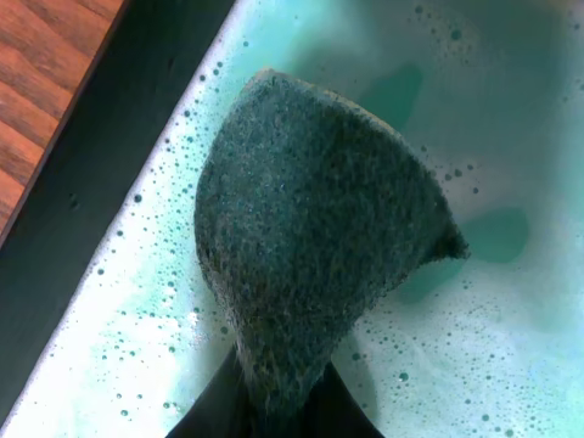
How far back is the spot at [396, 101] relative to the dark sponge at [308, 243], as seen by the camera? Report lengths in centimeters. The spot at [396, 101] sits 3.8 cm further back.
If you measured from the camera, would the spot at [460, 218] or the spot at [1, 299] be closer? It looks like the spot at [1, 299] is nearer.
What's the distance to the spot at [192, 256] from the camera position? Report lengths in centimeters. Maybe 11.3 cm.
I'd like the distance from the camera to the spot at [348, 22]. Report lengths in centimeters. 11.1 cm or so.
distance camera the spot at [393, 309]
Report lengths in centimeters. Estimated at 11.8 cm.
Kindly provide the distance between the spot at [475, 60] and the dark sponge at [308, 243]. Report lengths in centimeters. Roughly 7.9 cm.
